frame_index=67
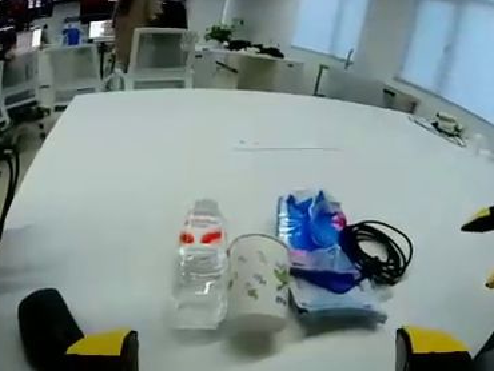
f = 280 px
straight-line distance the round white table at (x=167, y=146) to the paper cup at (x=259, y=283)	42.9 cm.
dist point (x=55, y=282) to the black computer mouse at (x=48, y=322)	6.7 cm.
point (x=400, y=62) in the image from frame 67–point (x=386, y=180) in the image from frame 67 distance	265.5 cm.
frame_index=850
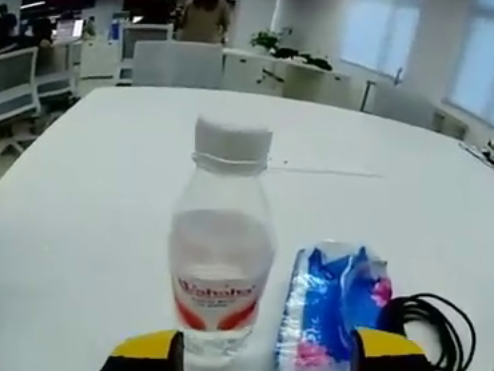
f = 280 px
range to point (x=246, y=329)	15.2 cm.
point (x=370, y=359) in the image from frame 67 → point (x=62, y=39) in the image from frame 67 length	577.1 cm.
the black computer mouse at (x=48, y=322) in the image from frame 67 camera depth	19.1 cm.
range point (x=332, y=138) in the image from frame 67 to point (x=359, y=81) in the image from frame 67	123.9 cm.
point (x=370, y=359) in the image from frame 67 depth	22.4 cm.
